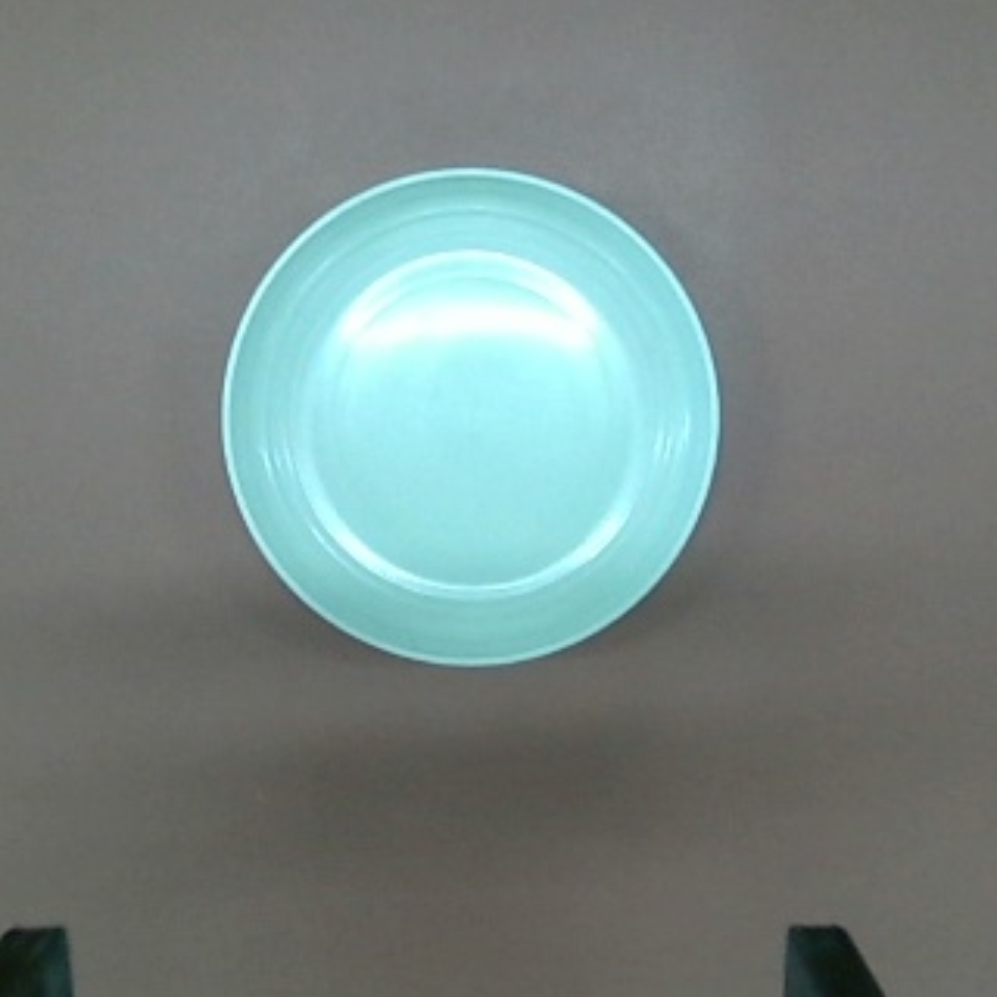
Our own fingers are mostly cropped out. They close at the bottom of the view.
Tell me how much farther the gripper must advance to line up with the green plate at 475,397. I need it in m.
About 0.344 metres
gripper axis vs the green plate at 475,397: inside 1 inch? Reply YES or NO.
NO
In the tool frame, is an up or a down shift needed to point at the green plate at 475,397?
Up
